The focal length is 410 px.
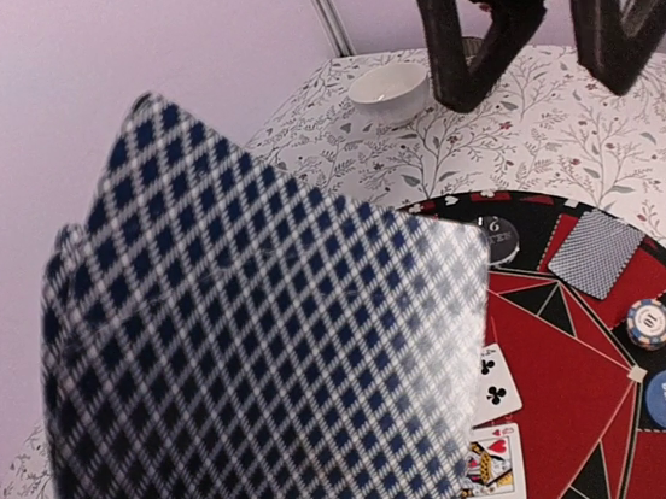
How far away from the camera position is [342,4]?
2.633ft

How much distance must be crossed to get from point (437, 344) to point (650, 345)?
29.4 centimetres

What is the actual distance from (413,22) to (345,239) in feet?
2.836

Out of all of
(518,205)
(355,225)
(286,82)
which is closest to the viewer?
(355,225)

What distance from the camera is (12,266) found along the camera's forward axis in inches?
16.72

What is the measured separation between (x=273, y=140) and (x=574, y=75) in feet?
1.676

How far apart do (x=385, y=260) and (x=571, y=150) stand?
0.471 meters

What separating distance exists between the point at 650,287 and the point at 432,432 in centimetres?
34.8

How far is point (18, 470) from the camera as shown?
15.99 inches

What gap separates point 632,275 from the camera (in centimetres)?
30.0

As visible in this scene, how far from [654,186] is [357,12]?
706mm

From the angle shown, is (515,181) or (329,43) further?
(329,43)

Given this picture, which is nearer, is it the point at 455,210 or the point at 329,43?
the point at 455,210

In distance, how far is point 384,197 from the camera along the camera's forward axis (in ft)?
1.608

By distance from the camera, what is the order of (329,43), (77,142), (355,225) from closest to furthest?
(355,225)
(77,142)
(329,43)

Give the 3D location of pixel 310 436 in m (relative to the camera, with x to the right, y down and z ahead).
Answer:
(-0.003, 0.026, 0.053)

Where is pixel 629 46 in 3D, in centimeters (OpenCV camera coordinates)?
(7.1, -4.8, 7.2)

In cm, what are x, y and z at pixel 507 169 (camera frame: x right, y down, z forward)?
(20.2, -9.3, 44.3)

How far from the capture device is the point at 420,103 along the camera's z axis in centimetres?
53.8

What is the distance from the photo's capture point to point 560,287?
1.065 ft

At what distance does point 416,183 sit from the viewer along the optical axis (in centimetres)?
48.5

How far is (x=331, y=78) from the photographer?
30.98 inches

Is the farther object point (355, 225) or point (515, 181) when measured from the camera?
point (515, 181)
